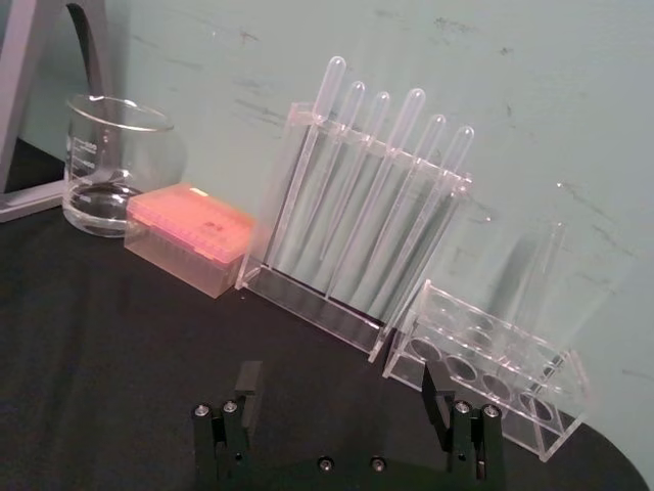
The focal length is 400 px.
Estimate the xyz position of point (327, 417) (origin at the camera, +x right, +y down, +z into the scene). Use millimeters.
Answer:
(2, 130, 303)

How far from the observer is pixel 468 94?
33.9cm

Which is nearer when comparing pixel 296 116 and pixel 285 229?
pixel 296 116

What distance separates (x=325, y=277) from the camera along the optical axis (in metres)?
0.44

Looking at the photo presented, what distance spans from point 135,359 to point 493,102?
346mm

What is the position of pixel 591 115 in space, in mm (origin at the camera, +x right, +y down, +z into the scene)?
(211, -103, 316)

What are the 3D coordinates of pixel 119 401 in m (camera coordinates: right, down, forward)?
(-0.132, 0.100, 0.256)

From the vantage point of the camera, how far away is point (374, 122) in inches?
14.43

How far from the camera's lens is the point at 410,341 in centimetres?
38.3

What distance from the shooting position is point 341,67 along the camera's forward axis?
361mm

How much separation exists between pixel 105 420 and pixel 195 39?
351 millimetres

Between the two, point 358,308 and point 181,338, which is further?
point 358,308

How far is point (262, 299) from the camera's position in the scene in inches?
15.74

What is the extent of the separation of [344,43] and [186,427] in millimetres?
331

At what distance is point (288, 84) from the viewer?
38.6 centimetres

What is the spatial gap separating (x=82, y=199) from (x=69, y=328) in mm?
142

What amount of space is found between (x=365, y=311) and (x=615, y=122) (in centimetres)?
27.8

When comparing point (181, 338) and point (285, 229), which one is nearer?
point (181, 338)

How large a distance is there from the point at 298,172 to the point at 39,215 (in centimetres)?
25.8

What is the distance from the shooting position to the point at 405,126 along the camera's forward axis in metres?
0.36

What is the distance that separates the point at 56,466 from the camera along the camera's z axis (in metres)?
0.21
